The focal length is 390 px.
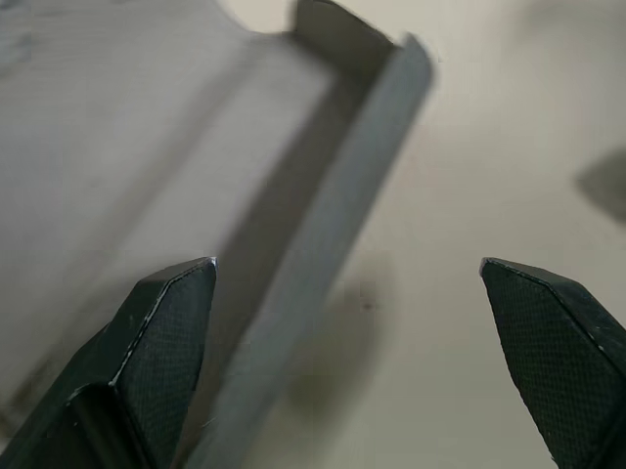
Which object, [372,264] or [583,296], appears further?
[372,264]

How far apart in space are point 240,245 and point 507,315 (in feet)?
0.260

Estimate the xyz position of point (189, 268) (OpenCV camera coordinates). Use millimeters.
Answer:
(-28, 7, 86)

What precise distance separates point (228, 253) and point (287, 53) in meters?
0.088

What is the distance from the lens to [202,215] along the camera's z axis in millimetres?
127

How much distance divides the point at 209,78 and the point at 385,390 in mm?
128

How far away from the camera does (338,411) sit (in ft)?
0.373

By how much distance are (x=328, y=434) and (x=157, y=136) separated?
0.371ft

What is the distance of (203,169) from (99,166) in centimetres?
3.4

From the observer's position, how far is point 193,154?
0.135 meters

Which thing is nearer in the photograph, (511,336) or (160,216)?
(511,336)

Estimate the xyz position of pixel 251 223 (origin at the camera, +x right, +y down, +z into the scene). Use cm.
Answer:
(-2.1, -0.4, 12.9)

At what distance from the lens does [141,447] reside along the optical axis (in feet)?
0.197

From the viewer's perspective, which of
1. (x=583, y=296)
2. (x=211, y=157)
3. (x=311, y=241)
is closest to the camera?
(x=583, y=296)

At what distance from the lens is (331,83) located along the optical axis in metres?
0.154

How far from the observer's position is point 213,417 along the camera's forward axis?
82 mm

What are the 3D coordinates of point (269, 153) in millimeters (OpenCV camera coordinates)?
(-16, -30, 139)

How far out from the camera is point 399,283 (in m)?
0.129

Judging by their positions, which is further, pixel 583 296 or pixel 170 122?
pixel 170 122

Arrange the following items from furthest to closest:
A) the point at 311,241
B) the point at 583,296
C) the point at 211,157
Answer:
1. the point at 211,157
2. the point at 311,241
3. the point at 583,296

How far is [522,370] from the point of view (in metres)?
0.082

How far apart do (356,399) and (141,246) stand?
82 mm

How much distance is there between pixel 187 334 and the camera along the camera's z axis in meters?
0.079
